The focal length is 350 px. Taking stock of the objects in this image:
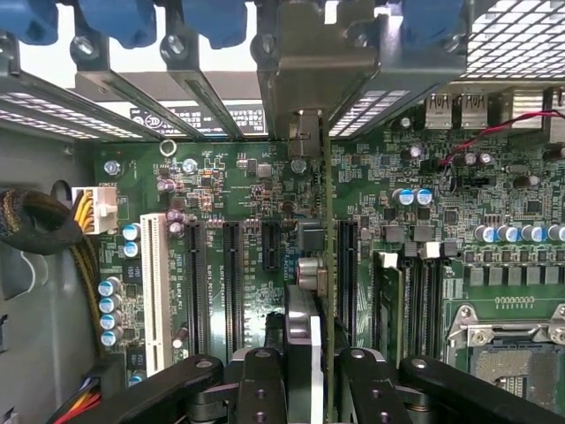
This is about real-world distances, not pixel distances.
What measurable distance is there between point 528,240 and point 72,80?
0.221m

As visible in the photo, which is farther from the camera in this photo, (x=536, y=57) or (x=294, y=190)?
(x=294, y=190)

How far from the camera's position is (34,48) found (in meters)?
0.076

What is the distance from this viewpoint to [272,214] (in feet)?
0.617

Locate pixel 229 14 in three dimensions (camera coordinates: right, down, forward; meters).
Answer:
(-0.010, -0.040, 0.068)

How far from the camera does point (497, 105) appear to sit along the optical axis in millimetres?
166

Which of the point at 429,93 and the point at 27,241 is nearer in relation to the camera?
the point at 429,93

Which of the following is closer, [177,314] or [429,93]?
[429,93]

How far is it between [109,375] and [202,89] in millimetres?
157

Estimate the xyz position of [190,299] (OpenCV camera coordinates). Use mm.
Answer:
(-50, 45, 189)

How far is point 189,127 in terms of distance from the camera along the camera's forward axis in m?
0.153

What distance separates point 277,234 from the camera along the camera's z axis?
18.5cm

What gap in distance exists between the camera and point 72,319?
17.6 centimetres

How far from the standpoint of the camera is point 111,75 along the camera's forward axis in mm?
82

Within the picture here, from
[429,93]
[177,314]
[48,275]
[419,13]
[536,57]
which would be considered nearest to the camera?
[419,13]

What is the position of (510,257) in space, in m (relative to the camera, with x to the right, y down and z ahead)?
(0.126, 0.023, 0.190)

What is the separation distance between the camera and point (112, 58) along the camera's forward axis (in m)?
0.078

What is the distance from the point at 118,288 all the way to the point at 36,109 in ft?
0.351

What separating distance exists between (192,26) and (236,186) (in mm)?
120

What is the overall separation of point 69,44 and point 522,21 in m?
0.117

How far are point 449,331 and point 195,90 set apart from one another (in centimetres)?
18.2

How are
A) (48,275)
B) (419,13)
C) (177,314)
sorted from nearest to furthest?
(419,13)
(48,275)
(177,314)

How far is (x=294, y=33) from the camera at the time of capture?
7.7 centimetres
